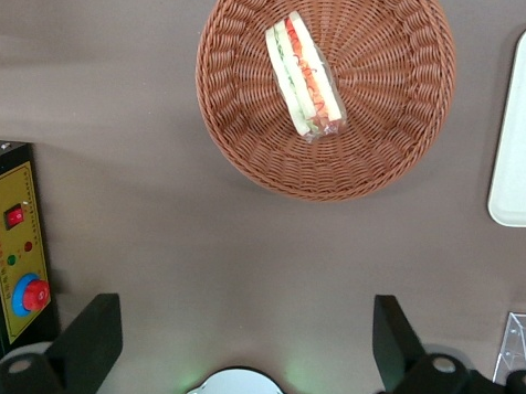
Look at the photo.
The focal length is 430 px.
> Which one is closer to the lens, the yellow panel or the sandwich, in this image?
The sandwich.
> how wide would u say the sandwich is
54 millimeters.
